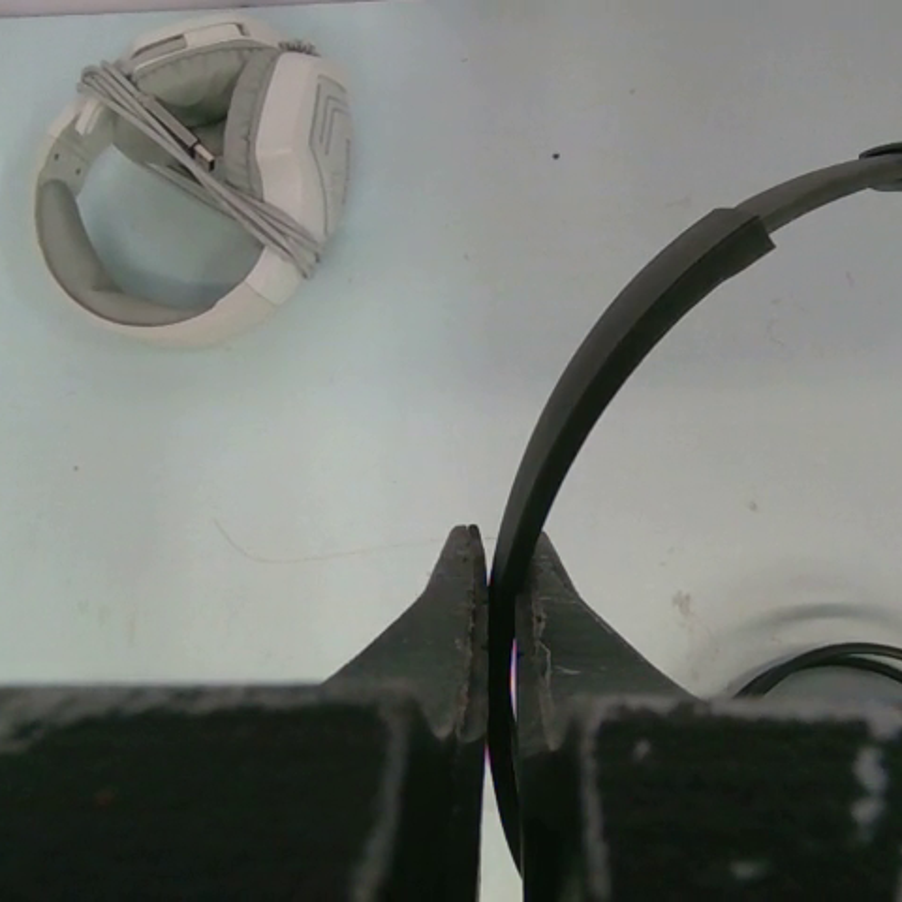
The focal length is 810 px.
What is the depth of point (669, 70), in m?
0.558
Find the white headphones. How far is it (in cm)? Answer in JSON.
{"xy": [217, 104], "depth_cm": 46.1}
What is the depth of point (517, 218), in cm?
52.7
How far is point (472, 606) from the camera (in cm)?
10.5
